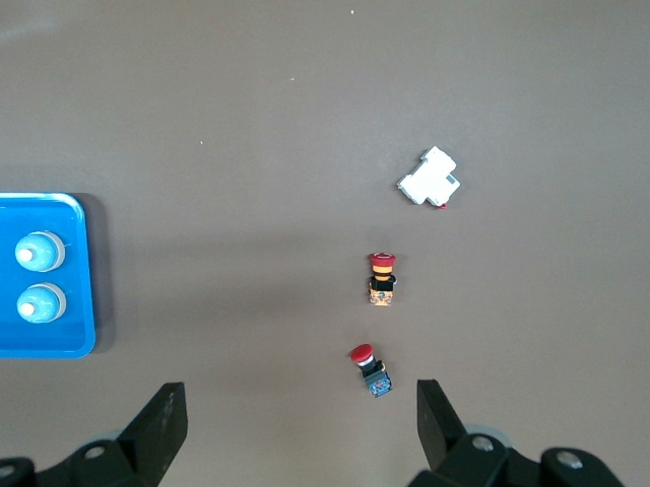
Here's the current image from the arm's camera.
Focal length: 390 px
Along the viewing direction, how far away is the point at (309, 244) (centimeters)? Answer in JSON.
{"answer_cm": 61.9}
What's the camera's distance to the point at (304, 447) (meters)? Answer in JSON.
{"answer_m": 0.670}
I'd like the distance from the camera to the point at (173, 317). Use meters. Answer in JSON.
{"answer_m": 0.642}
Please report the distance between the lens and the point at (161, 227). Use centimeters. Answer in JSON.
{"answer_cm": 62.1}
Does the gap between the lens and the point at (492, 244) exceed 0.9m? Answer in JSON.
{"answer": false}
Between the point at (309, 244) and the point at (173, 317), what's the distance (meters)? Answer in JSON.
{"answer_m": 0.255}
